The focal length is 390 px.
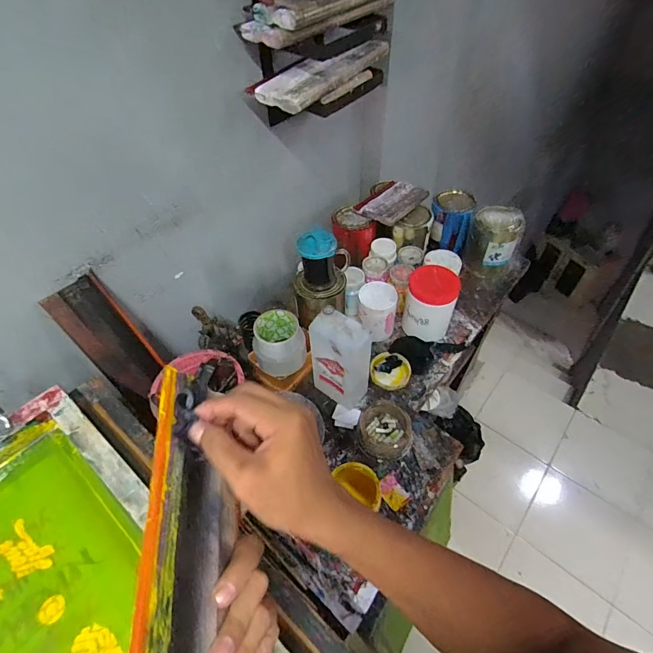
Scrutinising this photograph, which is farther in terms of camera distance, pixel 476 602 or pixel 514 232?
pixel 514 232

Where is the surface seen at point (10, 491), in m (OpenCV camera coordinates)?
(-0.428, 0.224, 0.523)

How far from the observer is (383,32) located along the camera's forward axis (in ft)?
2.375

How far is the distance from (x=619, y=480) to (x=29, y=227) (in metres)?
1.849

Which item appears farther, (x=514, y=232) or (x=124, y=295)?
(x=514, y=232)

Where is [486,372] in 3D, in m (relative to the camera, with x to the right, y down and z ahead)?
(0.695, 0.200, 1.680)

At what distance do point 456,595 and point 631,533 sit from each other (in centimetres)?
144.9

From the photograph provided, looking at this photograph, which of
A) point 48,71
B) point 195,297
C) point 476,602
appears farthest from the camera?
point 195,297

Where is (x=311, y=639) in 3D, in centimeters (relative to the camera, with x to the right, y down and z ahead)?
(-1.7, 34.3, 42.3)

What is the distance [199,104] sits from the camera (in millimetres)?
678

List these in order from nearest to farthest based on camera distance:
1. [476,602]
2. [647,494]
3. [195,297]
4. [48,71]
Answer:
[476,602] → [48,71] → [195,297] → [647,494]

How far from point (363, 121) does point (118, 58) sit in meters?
0.576

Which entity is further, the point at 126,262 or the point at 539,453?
the point at 539,453

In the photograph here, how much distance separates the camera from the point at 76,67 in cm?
59.2

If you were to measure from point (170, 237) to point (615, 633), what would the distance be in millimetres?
1599

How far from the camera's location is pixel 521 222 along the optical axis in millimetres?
904

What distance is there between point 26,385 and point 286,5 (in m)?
0.751

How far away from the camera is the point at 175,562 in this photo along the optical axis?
252 mm

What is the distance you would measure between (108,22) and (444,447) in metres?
0.883

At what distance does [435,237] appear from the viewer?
1.040 m

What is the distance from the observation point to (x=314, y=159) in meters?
0.964

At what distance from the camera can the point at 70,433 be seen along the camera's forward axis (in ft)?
1.733

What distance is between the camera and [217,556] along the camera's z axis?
289 millimetres
